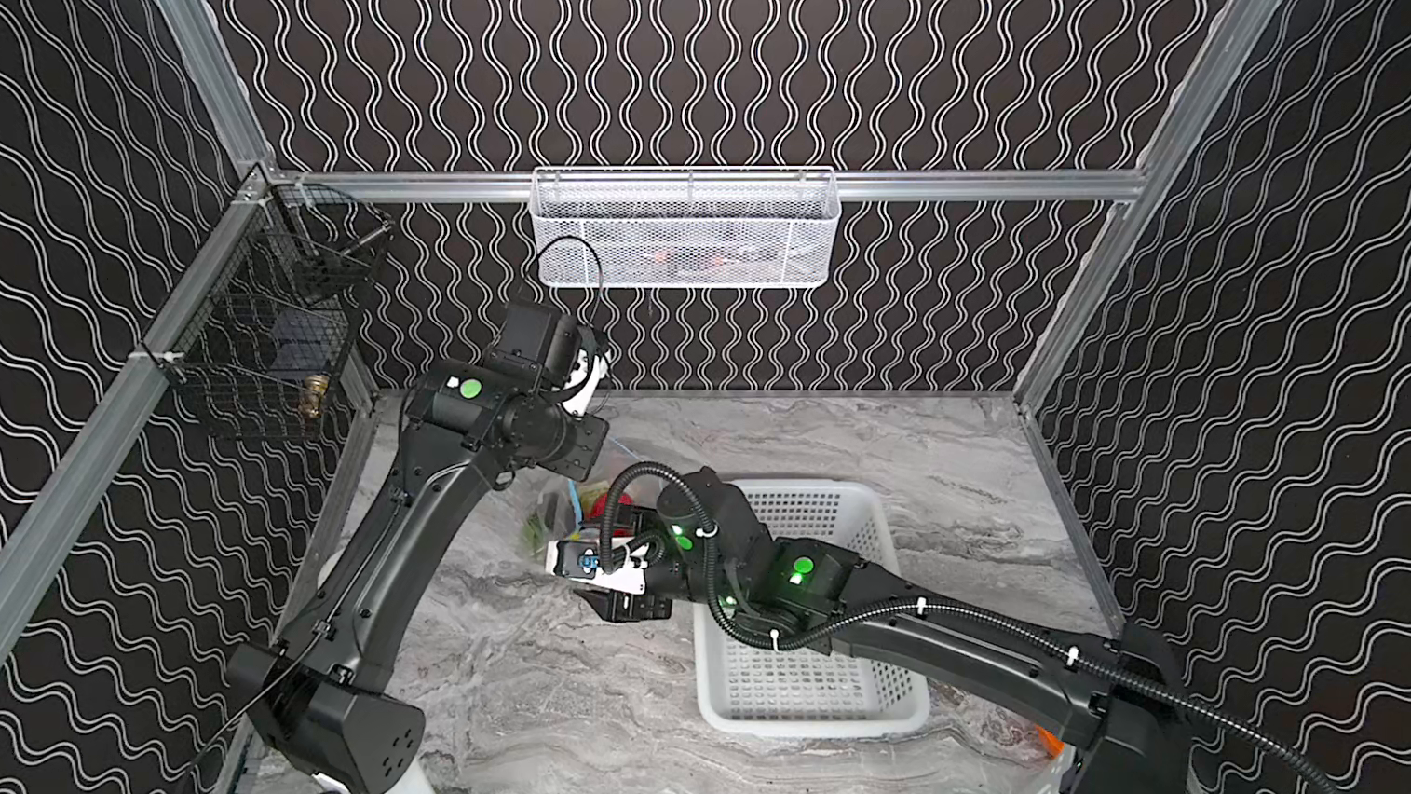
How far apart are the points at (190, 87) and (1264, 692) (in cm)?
140.5
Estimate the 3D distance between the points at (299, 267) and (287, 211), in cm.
7.9
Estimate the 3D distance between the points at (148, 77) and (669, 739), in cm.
95.2
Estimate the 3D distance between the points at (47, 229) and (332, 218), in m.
0.43
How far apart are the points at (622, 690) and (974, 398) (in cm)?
80.5
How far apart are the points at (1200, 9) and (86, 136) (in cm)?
119.9
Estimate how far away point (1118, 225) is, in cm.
98.6
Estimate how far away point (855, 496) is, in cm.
97.7
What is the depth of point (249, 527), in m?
0.92
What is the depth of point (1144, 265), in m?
0.98
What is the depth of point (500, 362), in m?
0.57
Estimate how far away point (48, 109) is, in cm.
61.6
